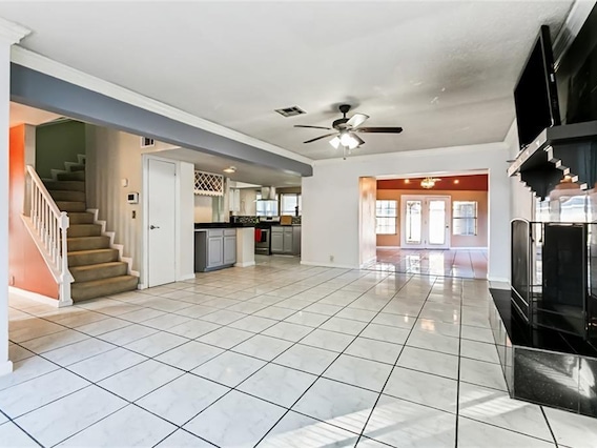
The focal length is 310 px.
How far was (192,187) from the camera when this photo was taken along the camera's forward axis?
605 cm

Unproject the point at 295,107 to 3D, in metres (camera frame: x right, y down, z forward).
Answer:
(-0.03, -1.42, 3.84)

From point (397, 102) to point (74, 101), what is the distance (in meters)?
3.37

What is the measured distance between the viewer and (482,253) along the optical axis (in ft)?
33.2

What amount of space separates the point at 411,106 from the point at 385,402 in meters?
3.26

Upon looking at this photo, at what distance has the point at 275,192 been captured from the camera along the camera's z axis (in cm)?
1102

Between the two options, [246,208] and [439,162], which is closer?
[439,162]

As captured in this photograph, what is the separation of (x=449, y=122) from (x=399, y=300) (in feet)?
8.52

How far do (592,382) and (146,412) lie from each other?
257cm

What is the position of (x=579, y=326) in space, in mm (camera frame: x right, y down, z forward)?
(1838, 670, 2091)

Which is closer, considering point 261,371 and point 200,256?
point 261,371

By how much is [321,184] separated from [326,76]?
4.33m

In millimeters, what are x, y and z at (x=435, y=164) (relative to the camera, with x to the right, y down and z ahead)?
(2655, -1153, 6133)

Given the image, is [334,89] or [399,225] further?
[399,225]

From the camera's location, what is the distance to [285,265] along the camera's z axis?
24.6ft

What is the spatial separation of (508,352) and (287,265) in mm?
5634

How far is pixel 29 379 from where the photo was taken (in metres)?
2.20

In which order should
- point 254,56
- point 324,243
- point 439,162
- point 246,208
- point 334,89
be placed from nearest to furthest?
point 254,56 < point 334,89 < point 439,162 < point 324,243 < point 246,208

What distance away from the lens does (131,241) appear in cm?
524

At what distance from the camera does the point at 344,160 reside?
6959 mm

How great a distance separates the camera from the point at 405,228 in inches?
467

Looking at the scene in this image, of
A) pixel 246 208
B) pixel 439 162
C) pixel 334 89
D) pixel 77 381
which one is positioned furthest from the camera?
pixel 246 208

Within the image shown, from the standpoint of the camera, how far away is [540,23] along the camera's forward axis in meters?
2.24
